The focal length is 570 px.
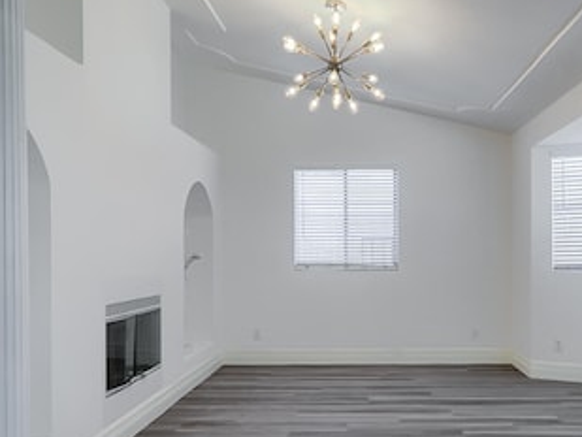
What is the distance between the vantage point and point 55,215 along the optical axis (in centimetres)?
349

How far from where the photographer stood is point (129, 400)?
4.48 metres

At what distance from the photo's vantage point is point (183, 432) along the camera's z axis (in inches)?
177

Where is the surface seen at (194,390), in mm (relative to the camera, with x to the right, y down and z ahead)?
(-923, 1741, 5887)

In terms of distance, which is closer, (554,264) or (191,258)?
(554,264)

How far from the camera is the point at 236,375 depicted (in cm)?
649

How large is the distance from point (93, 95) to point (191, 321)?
3470mm

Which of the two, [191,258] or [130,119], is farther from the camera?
[191,258]

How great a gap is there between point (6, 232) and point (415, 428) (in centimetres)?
335

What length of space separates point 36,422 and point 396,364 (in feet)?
14.1

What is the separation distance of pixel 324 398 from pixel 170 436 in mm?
1528

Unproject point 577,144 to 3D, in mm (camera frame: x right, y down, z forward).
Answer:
(3032, -795, 5620)

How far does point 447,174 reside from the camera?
6.83 m

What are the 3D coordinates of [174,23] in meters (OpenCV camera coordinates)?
(-1.11, -1.94, 6.08)

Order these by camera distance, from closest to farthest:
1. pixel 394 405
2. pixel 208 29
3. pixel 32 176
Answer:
pixel 32 176, pixel 394 405, pixel 208 29

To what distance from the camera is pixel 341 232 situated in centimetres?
705

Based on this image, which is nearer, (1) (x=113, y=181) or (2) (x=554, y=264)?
(1) (x=113, y=181)

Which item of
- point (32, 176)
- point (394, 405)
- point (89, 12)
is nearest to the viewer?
point (32, 176)

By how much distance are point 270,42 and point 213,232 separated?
7.56ft

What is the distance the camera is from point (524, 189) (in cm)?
613

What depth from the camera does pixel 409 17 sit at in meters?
4.44

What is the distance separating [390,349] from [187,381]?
2.46m

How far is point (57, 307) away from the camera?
3505mm
